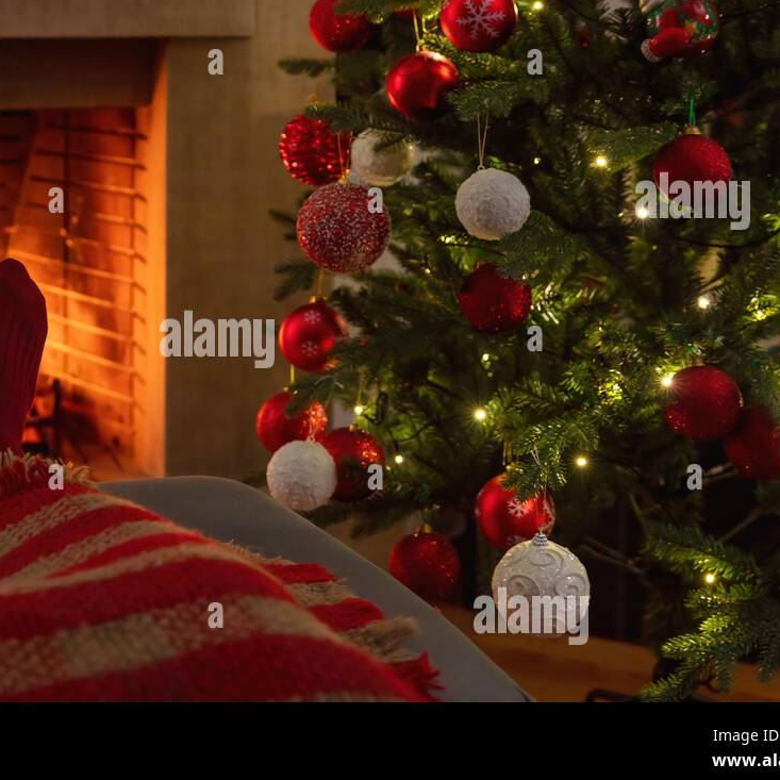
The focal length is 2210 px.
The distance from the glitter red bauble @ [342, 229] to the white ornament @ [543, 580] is 0.4 m.
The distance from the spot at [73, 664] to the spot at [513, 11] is 0.9 m.
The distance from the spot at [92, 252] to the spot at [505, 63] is 0.9 m.
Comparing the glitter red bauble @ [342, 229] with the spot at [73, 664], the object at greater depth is the glitter red bauble @ [342, 229].
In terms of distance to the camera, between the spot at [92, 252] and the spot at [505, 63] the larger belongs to the spot at [92, 252].
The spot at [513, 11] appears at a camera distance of 2.0 m.
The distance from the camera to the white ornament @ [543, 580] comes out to 1.9 m.
